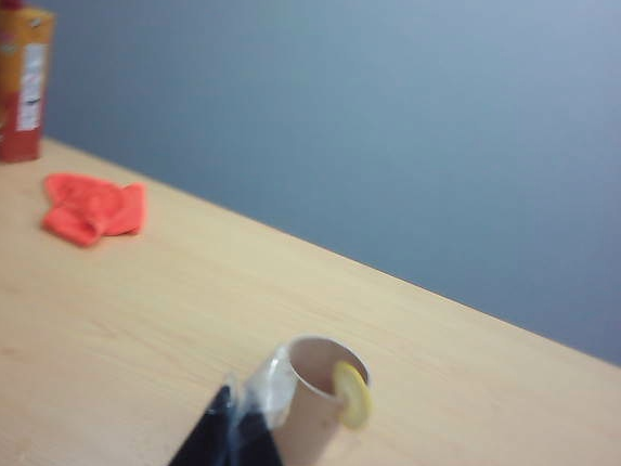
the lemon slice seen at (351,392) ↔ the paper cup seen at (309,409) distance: 3.9 centimeters.
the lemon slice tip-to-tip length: 5.2 centimeters.
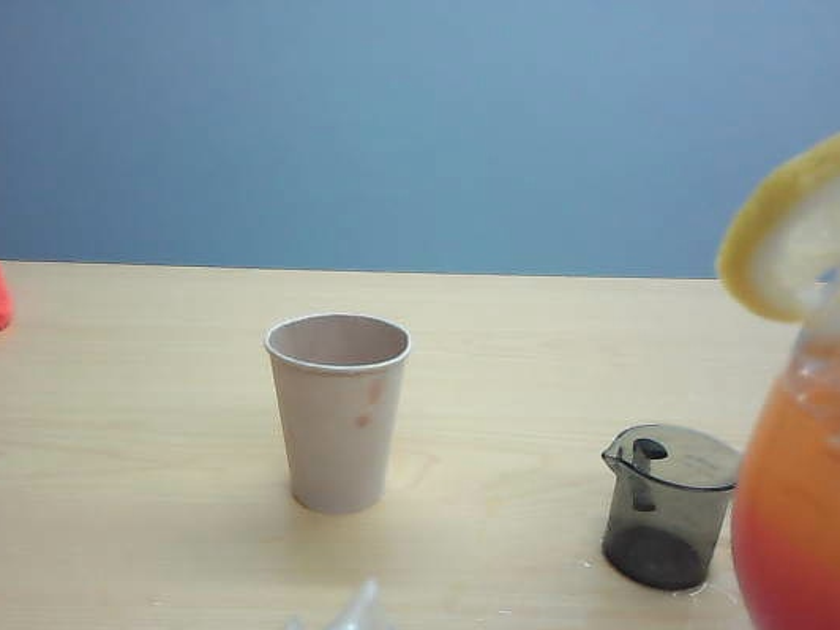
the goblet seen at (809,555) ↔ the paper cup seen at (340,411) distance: 23.6 centimeters.
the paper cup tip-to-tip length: 11.2 centimeters.
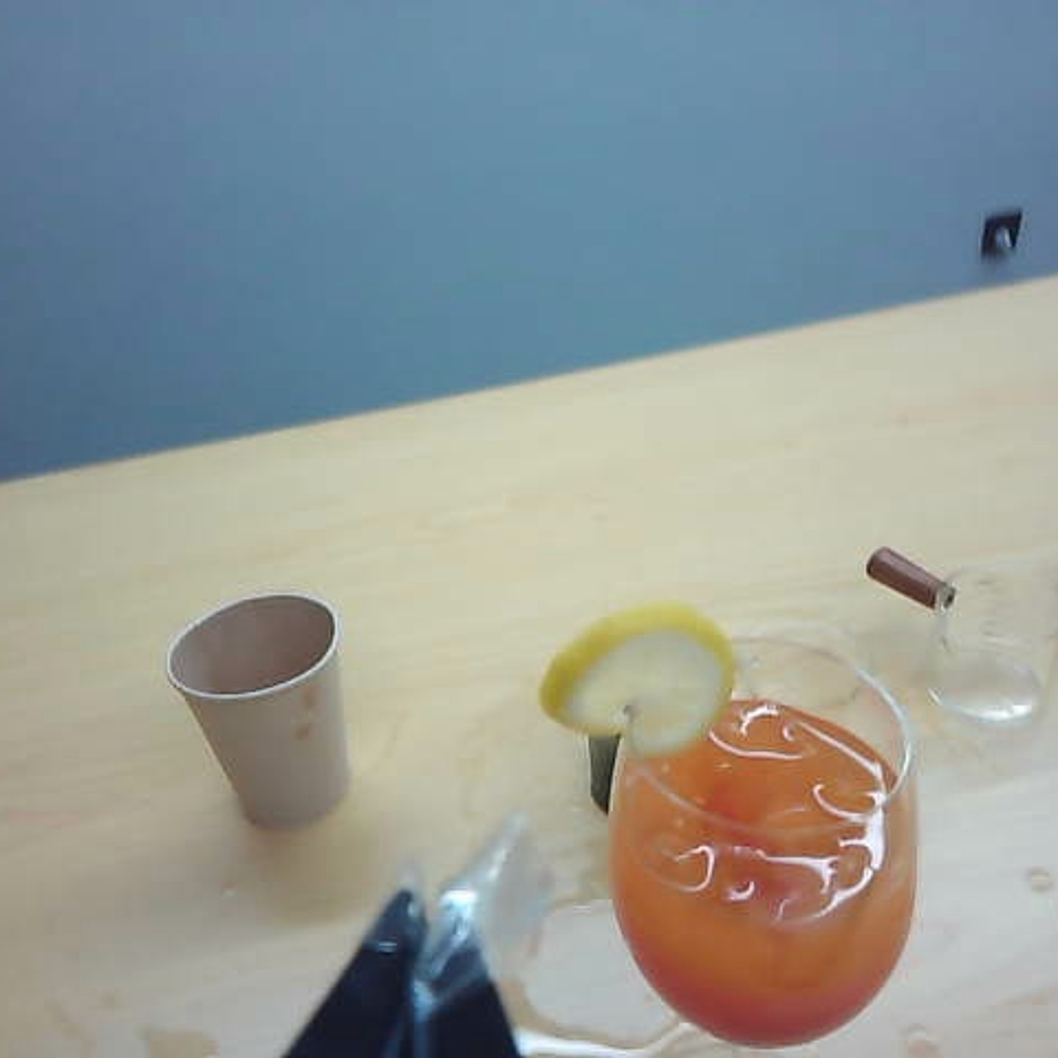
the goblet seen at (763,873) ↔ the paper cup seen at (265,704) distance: 26.1 centimeters.
